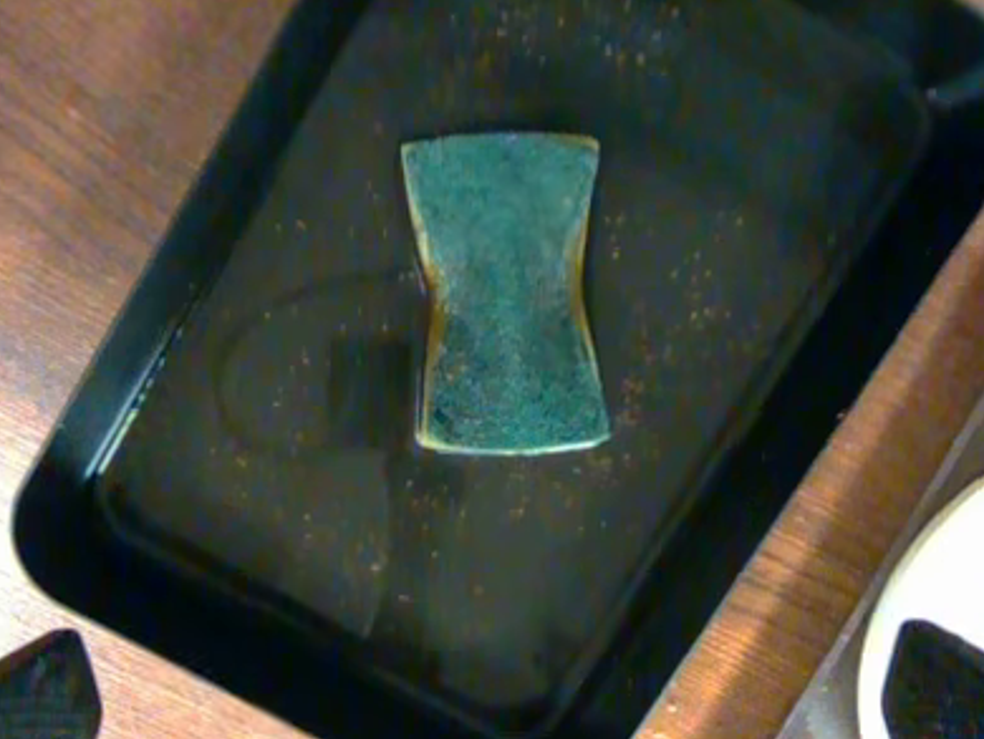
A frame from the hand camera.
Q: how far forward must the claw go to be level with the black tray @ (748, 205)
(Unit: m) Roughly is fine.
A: approx. 0.19 meters
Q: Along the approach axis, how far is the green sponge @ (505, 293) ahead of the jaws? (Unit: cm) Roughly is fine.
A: approx. 15 centimeters
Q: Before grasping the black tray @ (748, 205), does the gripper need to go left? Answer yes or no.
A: no
